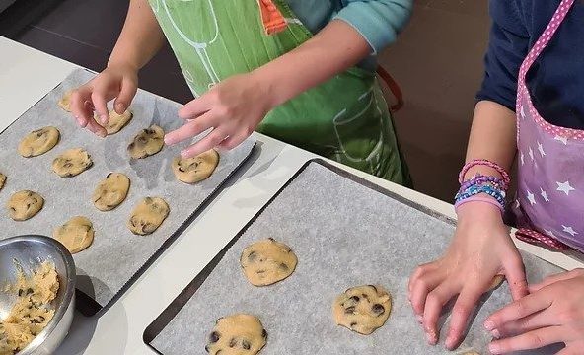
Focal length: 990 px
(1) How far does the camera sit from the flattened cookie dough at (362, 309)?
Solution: 1.08 meters
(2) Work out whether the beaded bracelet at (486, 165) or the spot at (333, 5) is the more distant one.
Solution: the spot at (333, 5)
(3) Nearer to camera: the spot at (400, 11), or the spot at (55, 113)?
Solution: the spot at (400, 11)
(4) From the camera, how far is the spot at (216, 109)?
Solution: 1.17 meters
